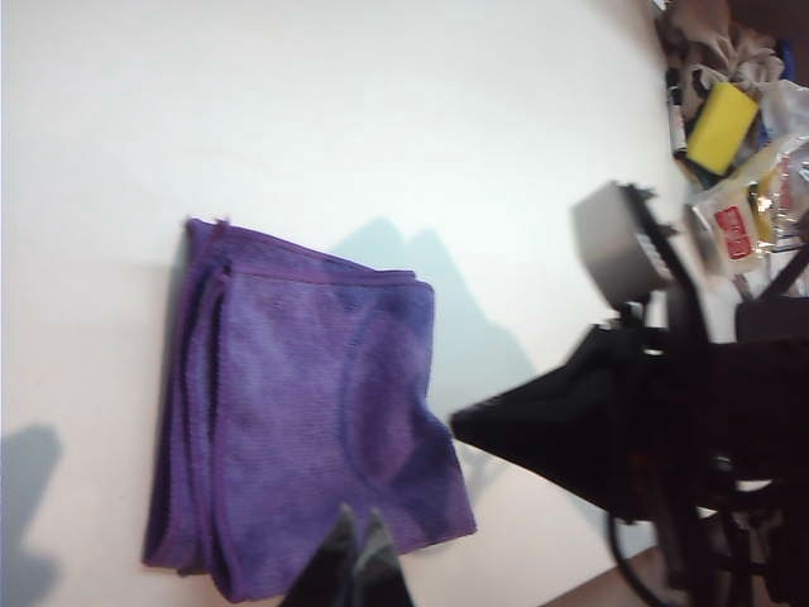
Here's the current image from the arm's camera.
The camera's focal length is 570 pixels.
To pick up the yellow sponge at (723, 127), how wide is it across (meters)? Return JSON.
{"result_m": 0.073}
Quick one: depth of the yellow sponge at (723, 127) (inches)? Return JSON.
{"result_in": 30.7}
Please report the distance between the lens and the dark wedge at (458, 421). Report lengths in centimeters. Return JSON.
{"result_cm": 27.2}
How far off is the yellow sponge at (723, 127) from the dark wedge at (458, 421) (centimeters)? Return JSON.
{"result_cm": 70.9}
